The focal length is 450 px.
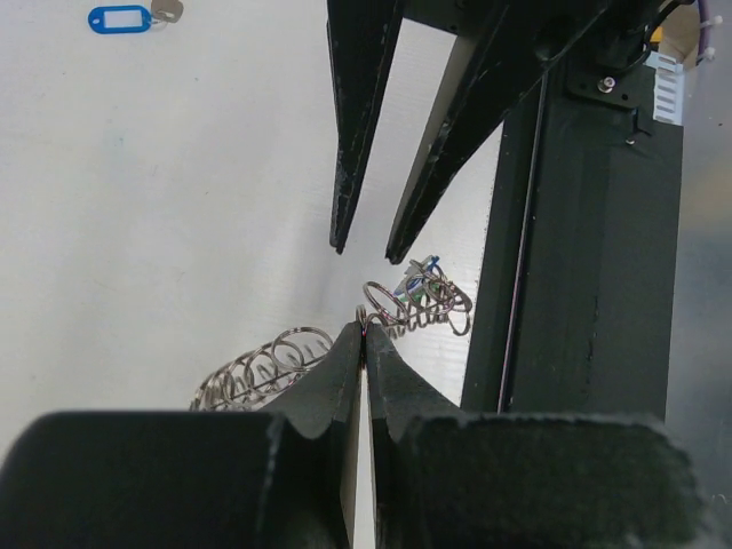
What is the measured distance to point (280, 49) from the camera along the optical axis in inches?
14.83

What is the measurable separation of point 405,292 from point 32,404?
0.273 m

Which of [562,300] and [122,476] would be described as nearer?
[122,476]

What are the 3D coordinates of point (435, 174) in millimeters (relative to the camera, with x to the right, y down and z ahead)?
(19, -30, 126)

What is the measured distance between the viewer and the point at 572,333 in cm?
35.9

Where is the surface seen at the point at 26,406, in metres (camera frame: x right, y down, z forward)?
(-0.233, 0.085, 0.303)

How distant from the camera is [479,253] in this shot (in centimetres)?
36.6

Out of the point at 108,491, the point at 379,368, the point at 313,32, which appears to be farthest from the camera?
the point at 313,32

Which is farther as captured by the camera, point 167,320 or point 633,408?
point 633,408

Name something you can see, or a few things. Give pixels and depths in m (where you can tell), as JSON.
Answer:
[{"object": "keyring", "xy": [264, 364]}, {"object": "blue tag", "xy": [120, 20], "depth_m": 0.363}]

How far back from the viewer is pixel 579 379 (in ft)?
1.155

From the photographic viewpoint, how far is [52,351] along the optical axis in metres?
0.311

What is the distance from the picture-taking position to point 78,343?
1.032 feet

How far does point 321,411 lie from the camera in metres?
0.078

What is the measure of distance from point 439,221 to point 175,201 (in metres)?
0.208

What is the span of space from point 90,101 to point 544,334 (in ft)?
1.325

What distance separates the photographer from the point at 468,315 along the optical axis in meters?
0.355

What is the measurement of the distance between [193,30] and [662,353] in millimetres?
471
